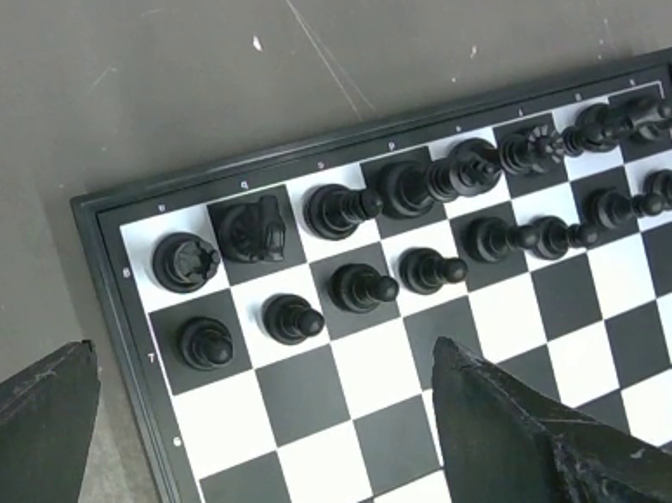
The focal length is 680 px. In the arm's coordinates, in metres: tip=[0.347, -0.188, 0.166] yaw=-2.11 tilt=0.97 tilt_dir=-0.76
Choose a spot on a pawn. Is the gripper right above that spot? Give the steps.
Pawn: at (424, 269)
Spot straight below the gripper: (168, 339)
Gap right in the image ≈ 0.108 m
Gap up in the image ≈ 0.030 m
Image right, in the arm's axes = (cos(yaw), sin(yaw)) = (cos(-2.11), sin(-2.11)) = (-0.513, -0.858)
Image up, in the arm's axes = (-sin(yaw), cos(yaw)) = (0.858, -0.513)
Move = gap right × image right + gap up × image up = 0.108 × (-0.513, -0.858) + 0.030 × (0.858, -0.513) = (-0.030, -0.108) m
Target = tip + move = (0.347, -0.188) + (-0.030, -0.108) = (0.317, -0.296) m
Distance to move = √((-0.030)² + (-0.108)²) = 0.112 m
Lined up (within 0.02 m)? 0.112 ≥ 0.02, so no
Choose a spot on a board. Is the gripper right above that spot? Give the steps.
Board: at (296, 453)
Spot straight below the gripper: (168, 339)
Gap right in the image ≈ 0.054 m
Gap up in the image ≈ -0.048 m
Image right, in the arm's axes = (cos(yaw), sin(yaw)) = (cos(-2.11), sin(-2.11)) = (-0.513, -0.858)
Image up, in the arm's axes = (-sin(yaw), cos(yaw)) = (0.858, -0.513)
Move = gap right × image right + gap up × image up = 0.054 × (-0.513, -0.858) + (-0.048) × (0.858, -0.513) = (-0.069, -0.022) m
Target = tip + move = (0.347, -0.188) + (-0.069, -0.022) = (0.278, -0.210) m
Distance to move = √((-0.069)² + (-0.022)²) = 0.072 m
Lined up (within 0.02 m)? 0.072 ≥ 0.02, so no
